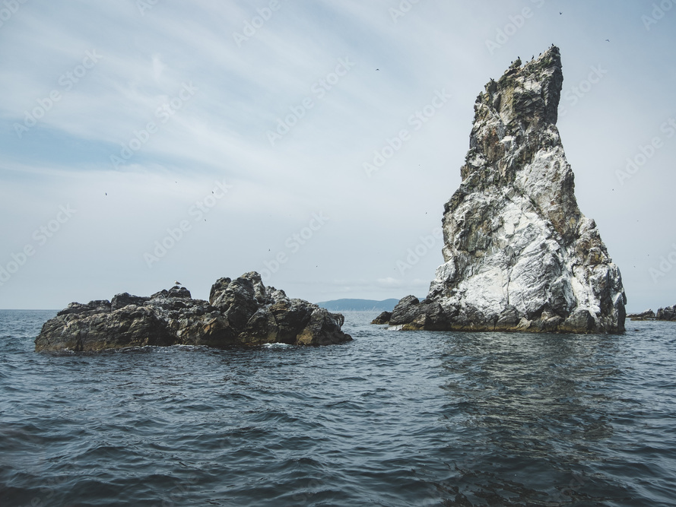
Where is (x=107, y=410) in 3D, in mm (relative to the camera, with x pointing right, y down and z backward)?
(-7592, 5184, -13822)

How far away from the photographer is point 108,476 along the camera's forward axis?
873 cm

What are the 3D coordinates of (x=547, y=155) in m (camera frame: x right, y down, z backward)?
(28.05, -13.06, -53.40)

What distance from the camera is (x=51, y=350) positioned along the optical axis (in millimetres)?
29698

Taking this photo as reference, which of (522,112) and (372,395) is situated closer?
(372,395)

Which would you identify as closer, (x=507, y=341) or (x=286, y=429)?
(x=286, y=429)

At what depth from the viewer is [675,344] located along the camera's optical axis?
110ft

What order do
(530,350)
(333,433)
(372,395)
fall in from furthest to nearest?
(530,350)
(372,395)
(333,433)

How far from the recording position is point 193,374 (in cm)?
2073

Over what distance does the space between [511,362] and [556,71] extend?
171 feet

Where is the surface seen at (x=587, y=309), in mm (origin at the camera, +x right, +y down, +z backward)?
(28332, 6408, -45211)

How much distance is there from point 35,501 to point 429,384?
530 inches

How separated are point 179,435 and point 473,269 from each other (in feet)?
162

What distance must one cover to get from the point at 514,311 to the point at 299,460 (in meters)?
45.1

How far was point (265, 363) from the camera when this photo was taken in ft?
81.4

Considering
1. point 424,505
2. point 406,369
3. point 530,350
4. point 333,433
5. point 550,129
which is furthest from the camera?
point 550,129

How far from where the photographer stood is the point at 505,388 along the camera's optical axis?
1576 centimetres

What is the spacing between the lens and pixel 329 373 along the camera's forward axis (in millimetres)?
21422

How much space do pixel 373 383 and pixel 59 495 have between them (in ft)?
40.9

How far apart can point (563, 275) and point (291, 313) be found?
33.0 m

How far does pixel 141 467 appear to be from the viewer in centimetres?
916

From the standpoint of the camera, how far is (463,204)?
58.0m

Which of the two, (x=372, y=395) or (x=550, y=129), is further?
(x=550, y=129)
